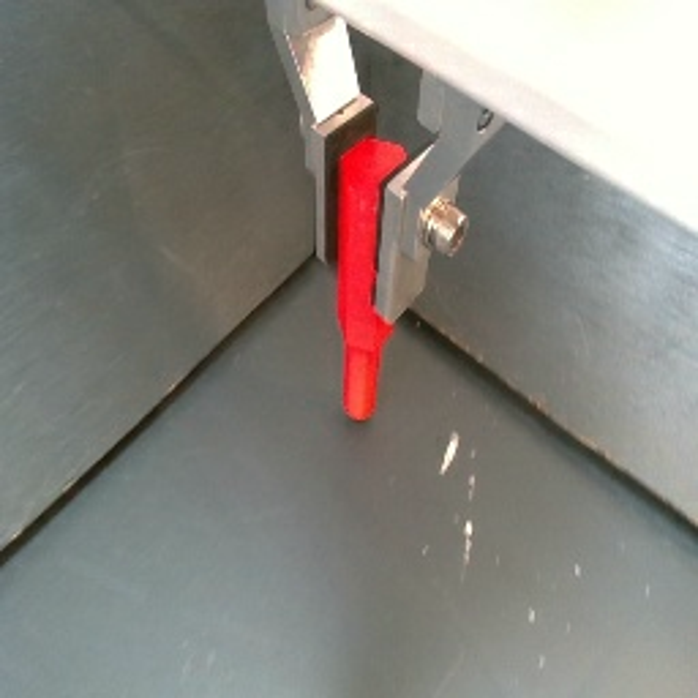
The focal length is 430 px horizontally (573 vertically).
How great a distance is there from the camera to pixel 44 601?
16.8 centimetres

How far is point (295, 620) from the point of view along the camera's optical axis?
6.45 inches

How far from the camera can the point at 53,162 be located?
18.4 cm

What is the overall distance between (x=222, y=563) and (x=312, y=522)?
1.53 inches

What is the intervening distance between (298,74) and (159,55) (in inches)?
5.19

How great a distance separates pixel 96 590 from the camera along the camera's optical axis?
0.557 ft

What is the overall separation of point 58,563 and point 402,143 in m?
0.22

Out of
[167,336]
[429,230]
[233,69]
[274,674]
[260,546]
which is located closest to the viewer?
[429,230]

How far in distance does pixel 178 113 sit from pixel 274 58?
6.6cm

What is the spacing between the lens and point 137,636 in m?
0.16

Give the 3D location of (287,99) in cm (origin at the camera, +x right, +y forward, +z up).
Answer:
(-3.2, 25.2, 11.3)

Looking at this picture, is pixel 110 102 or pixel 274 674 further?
pixel 110 102

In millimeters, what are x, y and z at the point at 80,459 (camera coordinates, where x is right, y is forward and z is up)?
(-114, 186, -35)

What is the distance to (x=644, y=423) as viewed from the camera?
0.590 ft

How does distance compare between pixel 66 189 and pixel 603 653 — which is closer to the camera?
pixel 603 653

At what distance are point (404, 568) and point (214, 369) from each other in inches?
4.79

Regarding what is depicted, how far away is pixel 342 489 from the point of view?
0.19 metres

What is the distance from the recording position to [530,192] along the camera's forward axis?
0.21 meters

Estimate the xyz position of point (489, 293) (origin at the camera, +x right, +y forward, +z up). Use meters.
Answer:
(0.074, 0.213, 0.022)

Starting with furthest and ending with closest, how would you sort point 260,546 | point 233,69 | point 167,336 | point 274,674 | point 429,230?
point 233,69 → point 167,336 → point 260,546 → point 274,674 → point 429,230

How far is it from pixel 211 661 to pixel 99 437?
0.294 ft

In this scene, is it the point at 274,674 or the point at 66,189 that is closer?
the point at 274,674

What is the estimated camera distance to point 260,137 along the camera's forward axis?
0.24 metres
